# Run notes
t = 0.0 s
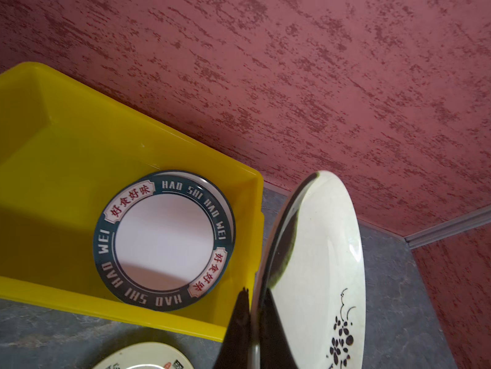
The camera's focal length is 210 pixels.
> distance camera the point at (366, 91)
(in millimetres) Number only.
340
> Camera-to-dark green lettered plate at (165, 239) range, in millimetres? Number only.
310
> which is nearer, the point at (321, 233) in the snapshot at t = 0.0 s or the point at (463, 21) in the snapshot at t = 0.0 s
point at (321, 233) in the snapshot at t = 0.0 s
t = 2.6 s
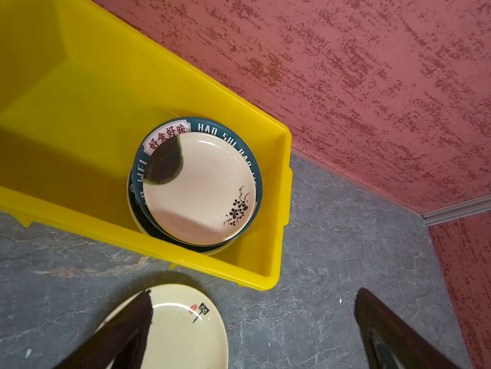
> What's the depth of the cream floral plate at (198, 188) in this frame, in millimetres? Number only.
301
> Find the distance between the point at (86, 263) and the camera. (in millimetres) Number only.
243
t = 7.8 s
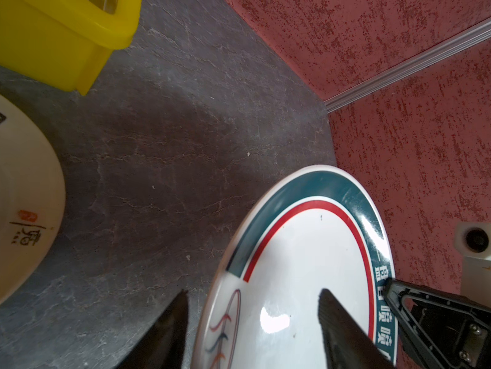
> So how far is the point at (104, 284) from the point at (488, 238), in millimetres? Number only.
334
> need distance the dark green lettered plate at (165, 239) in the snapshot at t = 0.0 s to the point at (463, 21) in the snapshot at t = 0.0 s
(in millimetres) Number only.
490
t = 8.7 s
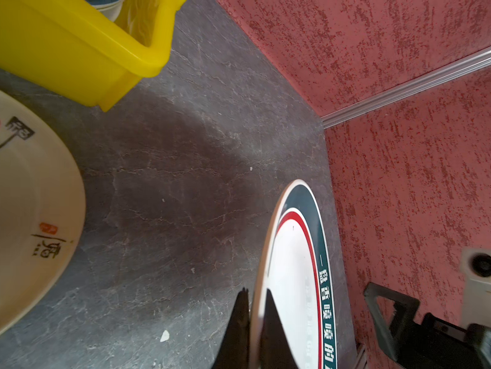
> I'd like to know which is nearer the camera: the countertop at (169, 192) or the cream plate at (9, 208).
cream plate
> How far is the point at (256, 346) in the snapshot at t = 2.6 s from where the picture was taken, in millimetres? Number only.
289
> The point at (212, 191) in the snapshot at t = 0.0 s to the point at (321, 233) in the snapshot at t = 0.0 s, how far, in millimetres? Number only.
228
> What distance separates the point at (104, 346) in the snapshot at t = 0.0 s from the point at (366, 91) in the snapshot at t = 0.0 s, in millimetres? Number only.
504
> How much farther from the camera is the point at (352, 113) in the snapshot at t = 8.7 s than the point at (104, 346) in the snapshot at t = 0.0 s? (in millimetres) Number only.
500
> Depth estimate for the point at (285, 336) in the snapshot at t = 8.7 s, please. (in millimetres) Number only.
67
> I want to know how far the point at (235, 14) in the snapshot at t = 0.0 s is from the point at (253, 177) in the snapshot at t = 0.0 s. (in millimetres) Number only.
226
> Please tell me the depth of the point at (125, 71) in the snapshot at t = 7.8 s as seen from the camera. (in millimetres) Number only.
224
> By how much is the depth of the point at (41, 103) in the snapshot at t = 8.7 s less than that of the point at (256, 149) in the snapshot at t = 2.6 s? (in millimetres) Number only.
224
